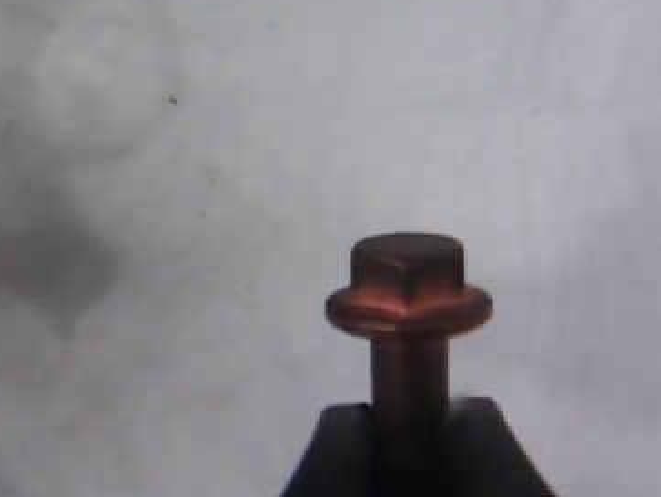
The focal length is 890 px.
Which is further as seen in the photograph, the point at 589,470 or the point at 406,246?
the point at 589,470

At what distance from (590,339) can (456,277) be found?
0.157 metres

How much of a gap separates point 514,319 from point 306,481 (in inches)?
6.24

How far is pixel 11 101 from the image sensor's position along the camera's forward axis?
0.937 feet

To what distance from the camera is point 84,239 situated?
0.898 ft

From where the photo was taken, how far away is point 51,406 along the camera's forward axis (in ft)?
0.873

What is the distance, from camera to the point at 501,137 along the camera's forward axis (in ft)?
0.843

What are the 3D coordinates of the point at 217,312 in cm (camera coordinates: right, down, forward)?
(-3.2, 1.8, 26.3)

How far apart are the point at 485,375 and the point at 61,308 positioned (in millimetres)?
124

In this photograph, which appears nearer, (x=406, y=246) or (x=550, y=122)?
(x=406, y=246)

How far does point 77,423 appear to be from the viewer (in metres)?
0.264

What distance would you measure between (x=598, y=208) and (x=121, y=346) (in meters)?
0.142

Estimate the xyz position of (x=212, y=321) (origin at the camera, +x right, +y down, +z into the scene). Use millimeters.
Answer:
(-34, 21, 263)

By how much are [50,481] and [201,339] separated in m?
0.056

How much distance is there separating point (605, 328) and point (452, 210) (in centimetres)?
5.4

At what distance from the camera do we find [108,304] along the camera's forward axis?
0.882 feet

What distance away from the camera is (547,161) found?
0.253m

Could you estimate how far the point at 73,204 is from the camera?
10.87 inches

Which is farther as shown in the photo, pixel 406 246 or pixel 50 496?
pixel 50 496

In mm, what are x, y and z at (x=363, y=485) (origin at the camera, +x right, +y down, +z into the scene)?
(4, 25, 96)

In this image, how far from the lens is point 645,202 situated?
0.808 feet
